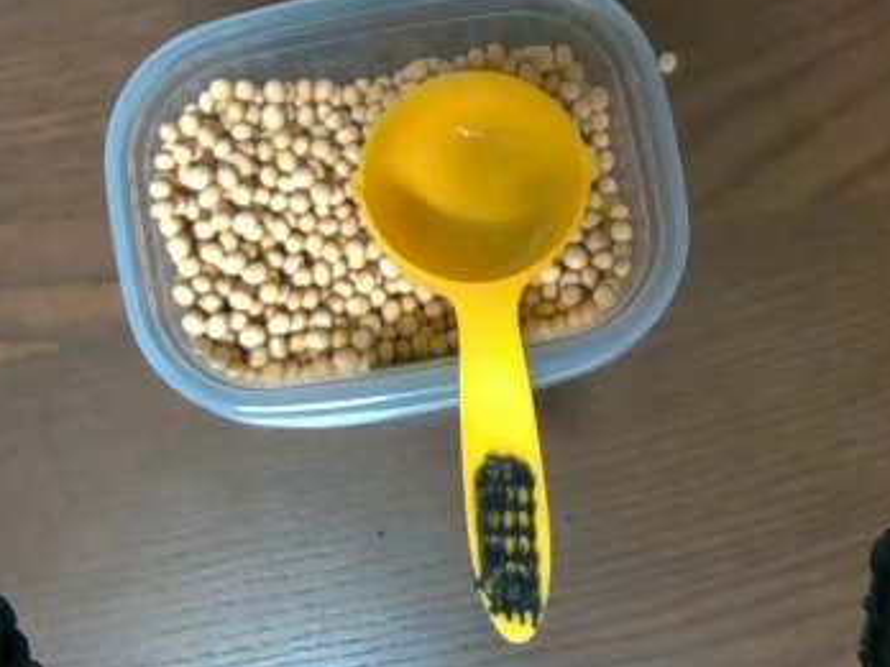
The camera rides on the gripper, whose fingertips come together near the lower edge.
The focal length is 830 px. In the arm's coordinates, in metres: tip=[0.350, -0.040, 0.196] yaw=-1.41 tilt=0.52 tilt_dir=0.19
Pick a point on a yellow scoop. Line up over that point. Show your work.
Yellow scoop: pixel (474, 164)
Where the gripper would land: (427, 503)
Error right in the picture ≈ 0.013 m
Error up in the picture ≈ 0.106 m
Picture right, in the arm's axes = (cos(yaw), sin(yaw)) = (cos(-1.41), sin(-1.41)) = (0.160, -0.987)
Picture up, in the arm's axes = (-sin(yaw), cos(yaw)) = (0.987, 0.160)
Move = error right · picture right + error up · picture up = 0.013 · (0.160, -0.987) + 0.106 · (0.987, 0.160) = (0.107, 0.004) m
Target = tip + move = (0.350, -0.040) + (0.107, 0.004) = (0.457, -0.036) m
Distance to move = √(0.107² + 0.004²) = 0.107 m
Lined up before moving (within 0.02 m)? 0.107 ≥ 0.02, so no
